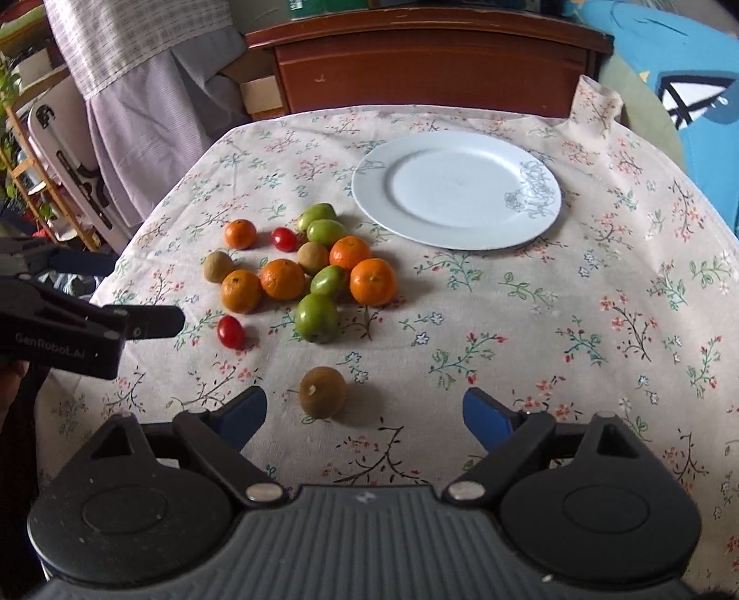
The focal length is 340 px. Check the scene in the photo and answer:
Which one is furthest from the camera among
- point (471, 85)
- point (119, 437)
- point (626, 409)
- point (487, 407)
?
point (471, 85)

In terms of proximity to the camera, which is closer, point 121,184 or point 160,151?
point 160,151

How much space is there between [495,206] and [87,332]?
313mm

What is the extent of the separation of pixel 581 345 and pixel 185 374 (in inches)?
11.07

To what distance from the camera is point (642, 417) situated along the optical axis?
159 millimetres

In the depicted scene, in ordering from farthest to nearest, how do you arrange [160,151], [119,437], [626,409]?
[160,151], [626,409], [119,437]

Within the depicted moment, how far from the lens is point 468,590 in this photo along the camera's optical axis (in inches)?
1.33

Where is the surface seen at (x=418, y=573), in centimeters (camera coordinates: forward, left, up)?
(3.8, -0.8, -3.8)

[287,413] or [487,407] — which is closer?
[487,407]

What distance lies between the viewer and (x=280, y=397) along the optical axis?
20.8 centimetres

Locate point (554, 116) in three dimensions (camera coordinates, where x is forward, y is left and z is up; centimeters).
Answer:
(37.1, -26.4, 27.1)

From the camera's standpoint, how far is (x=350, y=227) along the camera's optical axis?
30.1 centimetres

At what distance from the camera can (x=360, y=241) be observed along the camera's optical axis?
252 mm

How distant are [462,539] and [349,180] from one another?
1.143 ft

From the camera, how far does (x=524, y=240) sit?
0.813 ft

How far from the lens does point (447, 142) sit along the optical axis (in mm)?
355

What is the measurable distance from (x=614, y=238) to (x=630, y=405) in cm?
16.8

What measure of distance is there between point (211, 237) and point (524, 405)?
0.319 meters

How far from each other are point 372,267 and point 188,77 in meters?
0.593

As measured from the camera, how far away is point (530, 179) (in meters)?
0.301

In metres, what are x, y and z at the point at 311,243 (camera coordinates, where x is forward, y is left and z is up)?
(0.262, 0.041, 0.052)

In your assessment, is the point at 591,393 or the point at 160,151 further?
the point at 160,151

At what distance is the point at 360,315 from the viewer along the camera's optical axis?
0.241 meters
